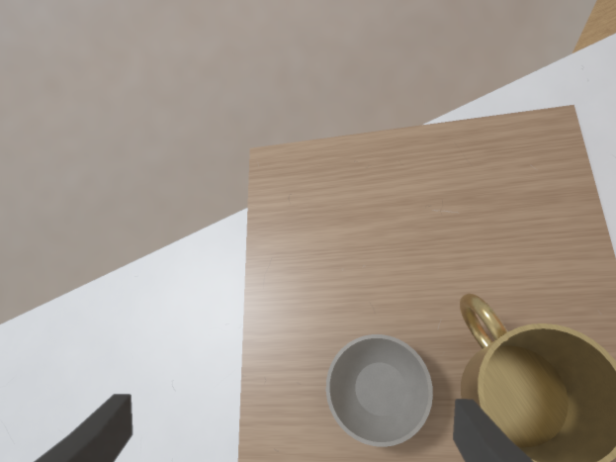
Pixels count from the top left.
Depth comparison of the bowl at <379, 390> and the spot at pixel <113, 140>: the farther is the spot at pixel <113, 140>.
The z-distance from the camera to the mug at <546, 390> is 33.3 cm.
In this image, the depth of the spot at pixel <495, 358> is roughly 34.8 cm.
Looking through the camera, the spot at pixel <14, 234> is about 82.2 cm away.
